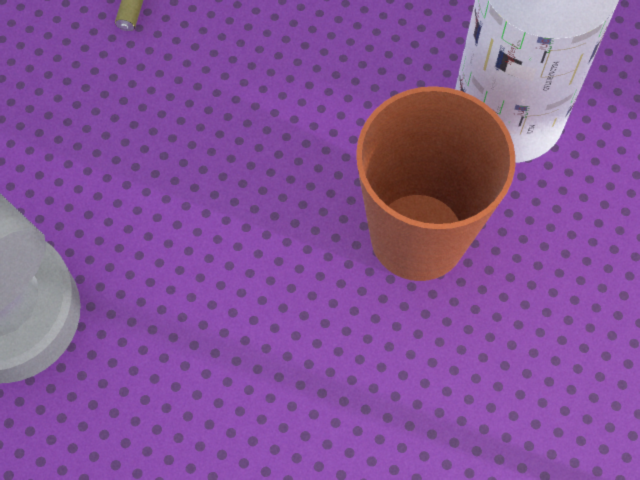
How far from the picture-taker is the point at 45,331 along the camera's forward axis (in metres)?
0.661

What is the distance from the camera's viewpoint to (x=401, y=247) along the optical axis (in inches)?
25.55

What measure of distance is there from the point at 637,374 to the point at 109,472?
323 mm

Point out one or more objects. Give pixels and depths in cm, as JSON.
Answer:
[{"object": "cup", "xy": [431, 177], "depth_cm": 70.9}]

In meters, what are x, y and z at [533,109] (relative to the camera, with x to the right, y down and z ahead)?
(0.128, -0.078, 0.676)

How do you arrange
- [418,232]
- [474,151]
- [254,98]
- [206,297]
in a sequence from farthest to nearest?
[254,98], [206,297], [474,151], [418,232]

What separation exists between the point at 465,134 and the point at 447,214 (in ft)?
0.265

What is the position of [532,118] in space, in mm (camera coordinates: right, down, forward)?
(129, -74, 687)

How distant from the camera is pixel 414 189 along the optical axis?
0.723 meters

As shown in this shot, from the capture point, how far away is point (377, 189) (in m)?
0.692

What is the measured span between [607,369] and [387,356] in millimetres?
135

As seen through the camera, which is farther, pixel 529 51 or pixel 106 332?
pixel 106 332

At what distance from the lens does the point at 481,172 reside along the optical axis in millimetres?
666

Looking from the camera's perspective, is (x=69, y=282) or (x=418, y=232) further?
(x=69, y=282)

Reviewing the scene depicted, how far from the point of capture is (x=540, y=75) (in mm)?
640

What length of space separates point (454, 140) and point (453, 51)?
5.09 inches

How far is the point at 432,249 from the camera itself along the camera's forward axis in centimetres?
63.9

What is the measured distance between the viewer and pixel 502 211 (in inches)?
28.72
